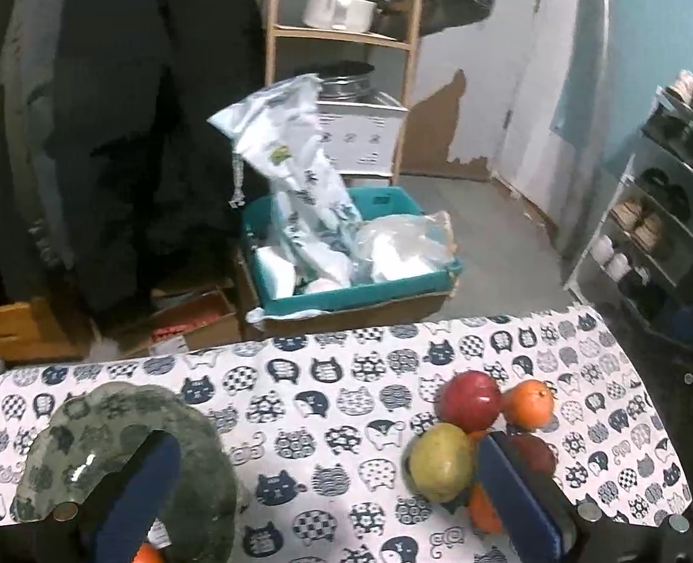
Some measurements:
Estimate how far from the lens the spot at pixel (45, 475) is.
0.258m
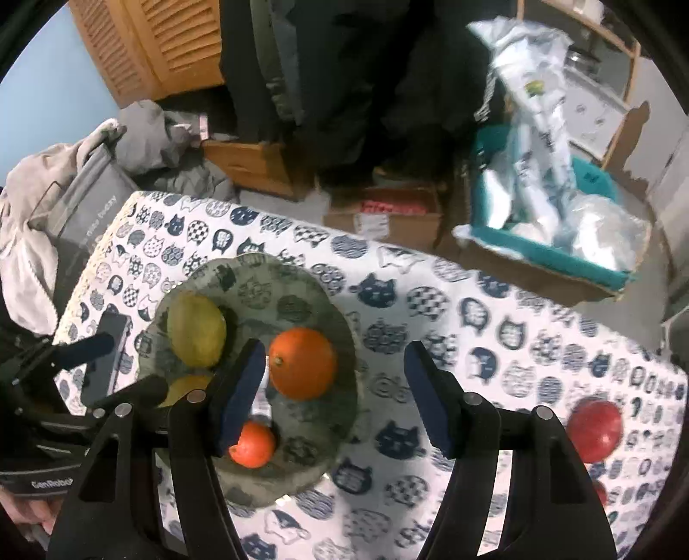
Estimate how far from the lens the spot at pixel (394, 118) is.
0.404m
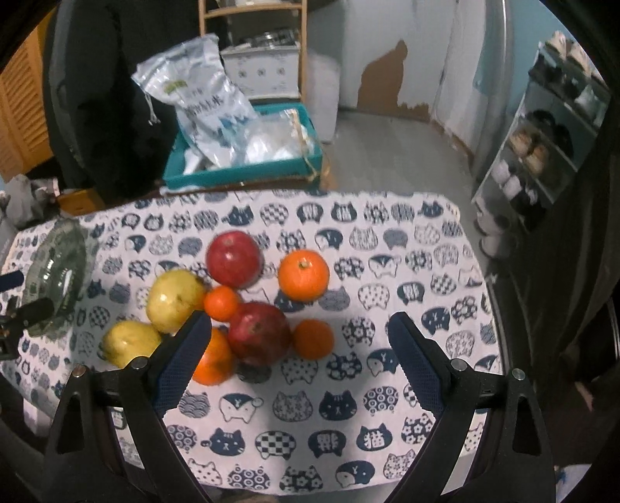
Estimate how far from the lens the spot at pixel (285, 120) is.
0.418m
